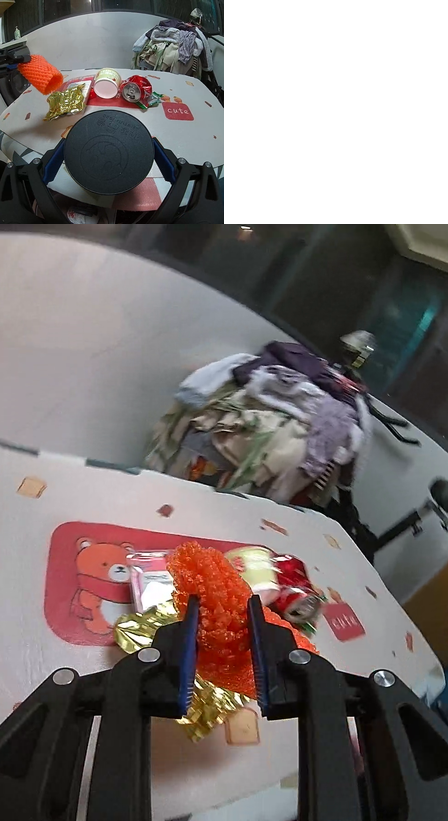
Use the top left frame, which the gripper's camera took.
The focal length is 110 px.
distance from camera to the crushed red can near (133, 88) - 26 cm.
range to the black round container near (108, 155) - 9 cm.
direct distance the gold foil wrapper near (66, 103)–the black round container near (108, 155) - 19 cm.
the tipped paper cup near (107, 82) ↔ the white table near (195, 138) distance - 27 cm.
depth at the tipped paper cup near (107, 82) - 29 cm.
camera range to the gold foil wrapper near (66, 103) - 24 cm.
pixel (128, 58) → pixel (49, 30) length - 102 cm.
